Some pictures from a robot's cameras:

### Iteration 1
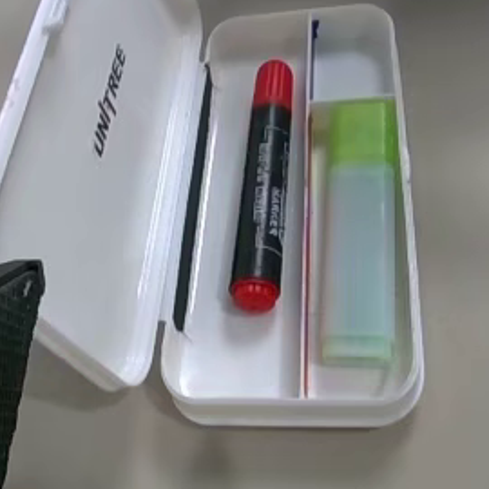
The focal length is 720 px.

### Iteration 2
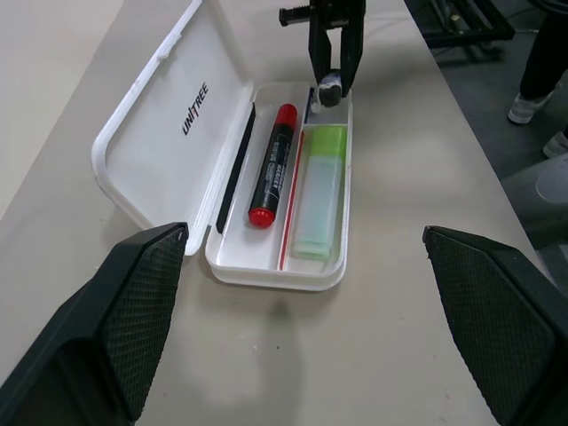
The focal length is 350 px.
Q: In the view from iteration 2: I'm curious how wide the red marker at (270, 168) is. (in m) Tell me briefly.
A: The red marker at (270, 168): about 0.02m.
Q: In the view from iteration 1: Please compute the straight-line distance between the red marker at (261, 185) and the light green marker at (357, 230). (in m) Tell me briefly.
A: roughly 0.04m
